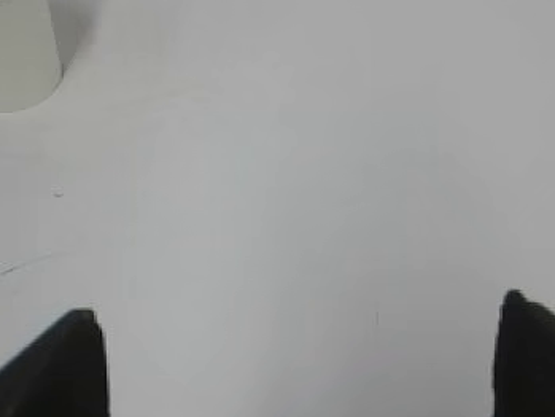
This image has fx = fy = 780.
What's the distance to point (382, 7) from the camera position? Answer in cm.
48.2 cm from the camera.
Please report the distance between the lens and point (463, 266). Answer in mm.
Looks like 380 mm.
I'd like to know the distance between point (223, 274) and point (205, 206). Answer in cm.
4.1 cm or so.
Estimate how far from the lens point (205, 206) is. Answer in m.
Looks like 0.402 m.
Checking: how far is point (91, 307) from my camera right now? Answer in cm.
37.2 cm.
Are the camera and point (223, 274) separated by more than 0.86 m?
No
